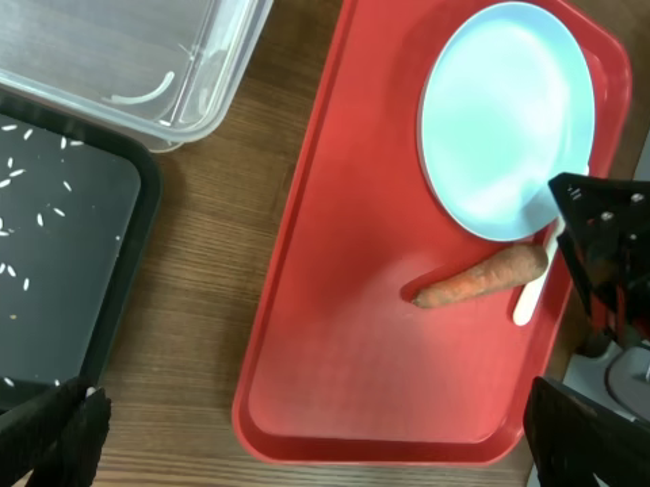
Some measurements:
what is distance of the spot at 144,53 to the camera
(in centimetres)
Approx. 25.0 cm

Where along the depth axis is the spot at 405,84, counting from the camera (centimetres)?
Approx. 32.7 cm

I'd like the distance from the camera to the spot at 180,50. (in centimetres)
Approx. 25.8 cm

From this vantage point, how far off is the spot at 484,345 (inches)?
Approx. 15.8 in

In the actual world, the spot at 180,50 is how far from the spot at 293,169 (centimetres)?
Approx. 10.1 cm

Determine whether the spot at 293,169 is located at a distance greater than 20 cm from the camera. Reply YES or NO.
YES

